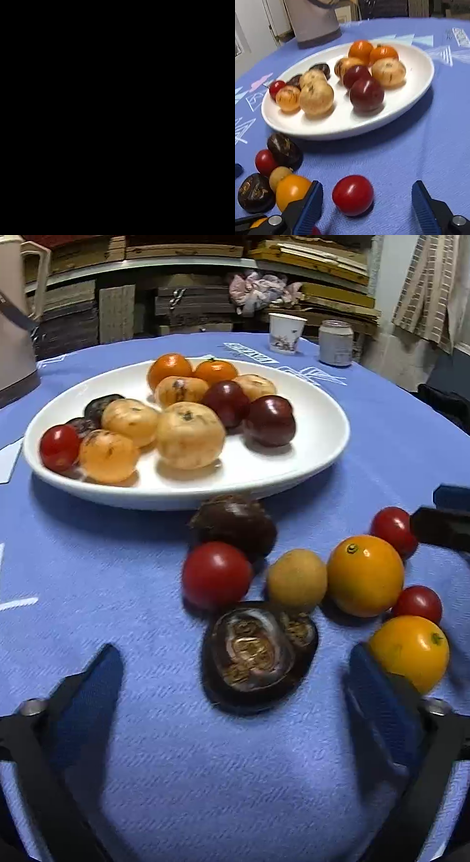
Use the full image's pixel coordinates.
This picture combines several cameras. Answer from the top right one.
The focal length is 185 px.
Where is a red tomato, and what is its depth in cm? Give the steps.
Location: (353, 195)
Endpoints: (335, 204), (372, 186)
Size in pixels = √((372 − 335)² + (204 − 186)²) = 41 px
Real size ≈ 3.2 cm
Distance from the camera = focal length × real size ÷ size in pixels = 185 × 3.2 ÷ 41 = 14.4 cm
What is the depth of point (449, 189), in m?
0.142
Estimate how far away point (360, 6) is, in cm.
123.0
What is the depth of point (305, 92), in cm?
21.5
